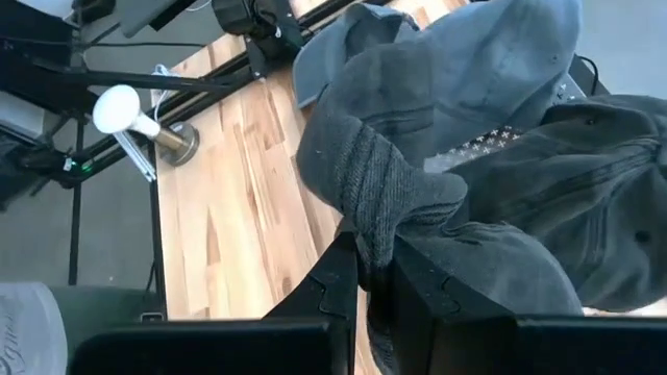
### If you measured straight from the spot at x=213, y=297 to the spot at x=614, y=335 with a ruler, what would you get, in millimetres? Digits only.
635

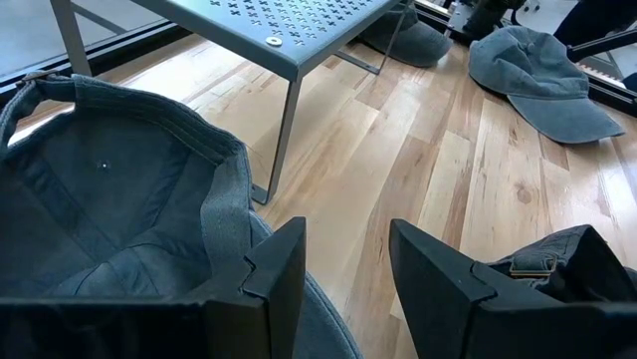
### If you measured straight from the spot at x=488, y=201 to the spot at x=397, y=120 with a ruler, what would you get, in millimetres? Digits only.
152

